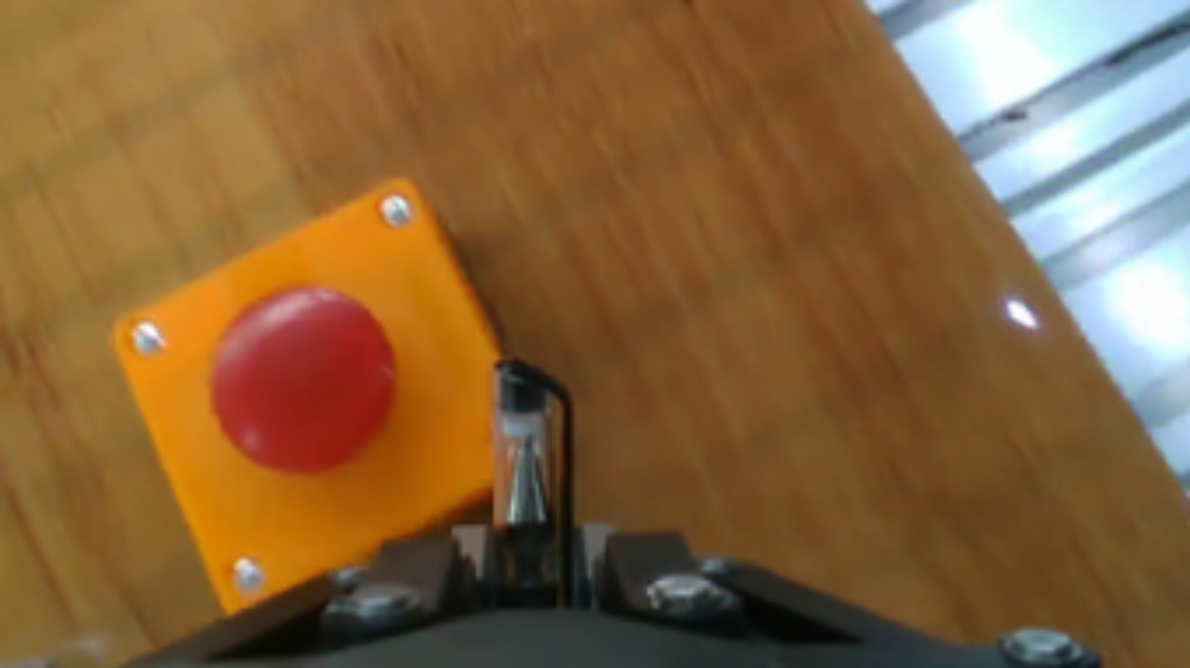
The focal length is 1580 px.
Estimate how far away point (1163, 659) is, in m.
0.386
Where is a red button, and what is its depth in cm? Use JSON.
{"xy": [306, 358], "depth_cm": 33.3}
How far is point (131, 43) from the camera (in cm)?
45.0
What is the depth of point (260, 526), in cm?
34.7
